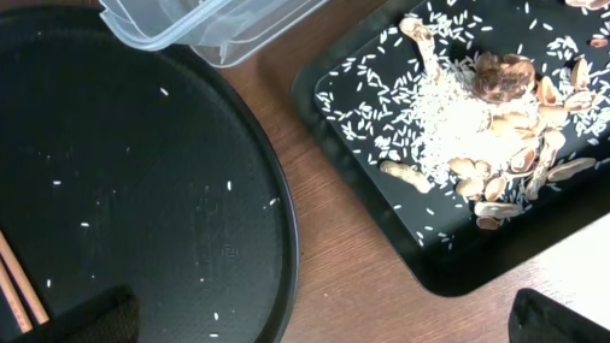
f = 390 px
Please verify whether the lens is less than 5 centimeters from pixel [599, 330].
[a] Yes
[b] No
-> b
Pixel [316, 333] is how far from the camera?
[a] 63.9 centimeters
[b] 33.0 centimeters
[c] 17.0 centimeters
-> b
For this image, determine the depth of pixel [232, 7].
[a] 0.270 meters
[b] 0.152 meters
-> a
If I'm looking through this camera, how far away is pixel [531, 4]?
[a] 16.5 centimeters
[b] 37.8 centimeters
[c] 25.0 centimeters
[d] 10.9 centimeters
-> c
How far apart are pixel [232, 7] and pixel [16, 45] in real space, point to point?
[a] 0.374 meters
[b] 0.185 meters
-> b
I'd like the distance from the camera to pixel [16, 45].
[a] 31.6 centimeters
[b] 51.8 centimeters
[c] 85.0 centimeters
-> a
